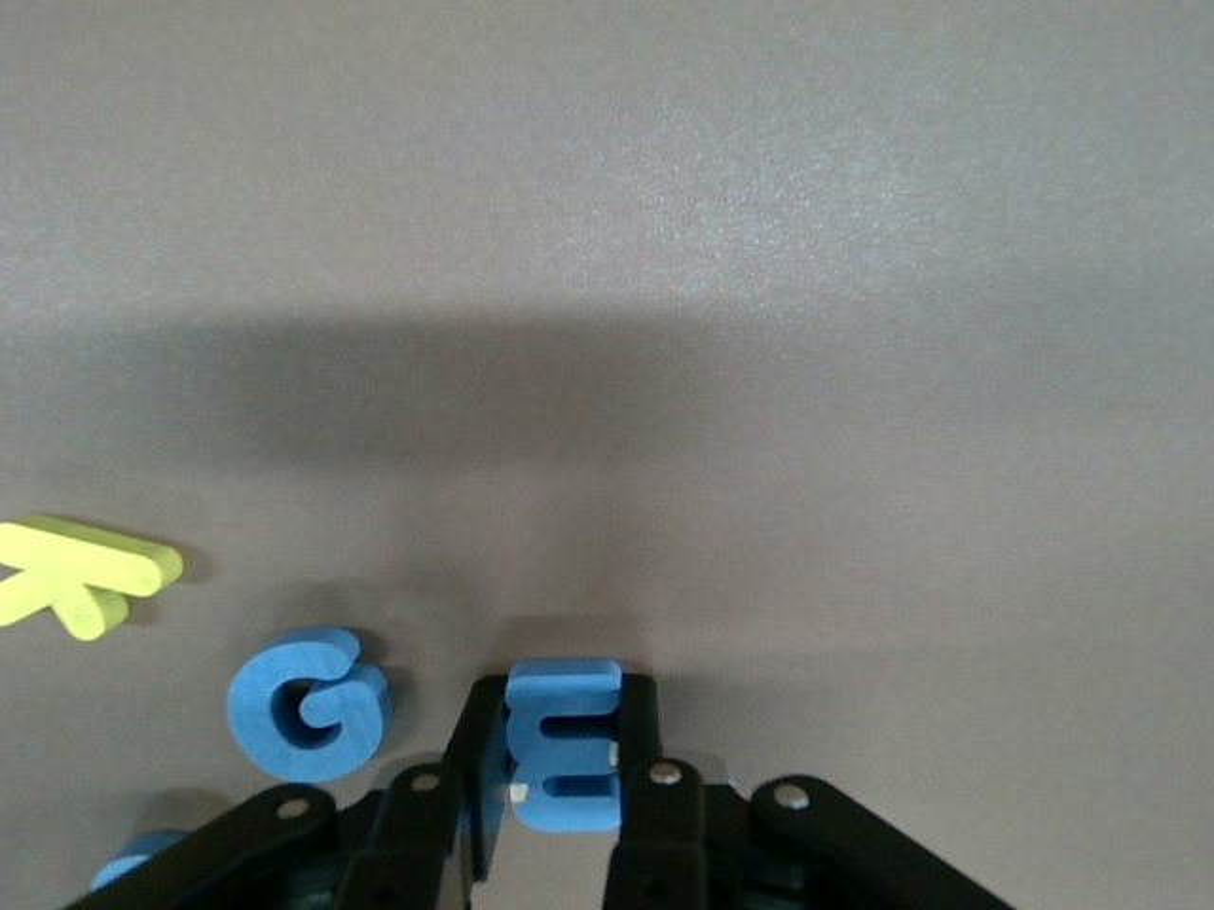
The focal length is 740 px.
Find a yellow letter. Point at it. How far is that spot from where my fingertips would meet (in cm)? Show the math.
Where the fingertips would meet: pixel (562, 725), depth: about 16.4 cm
Yellow letter: pixel (78, 579), depth: about 14.2 cm
Ahead = object depth - fingertip depth = 14.2 - 16.4 = -2.2 cm
Right of the fingertips: about -9.3 cm
Down from the fingertips: about -3.6 cm
Distance = sqrt(ahead^2 + right^2 + down^2) = sqrt((-2.2)^2 + (-9.3)^2 + (-3.6)^2) = 10.2 cm
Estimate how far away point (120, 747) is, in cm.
15.7
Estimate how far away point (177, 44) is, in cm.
12.9
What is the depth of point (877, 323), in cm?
14.0
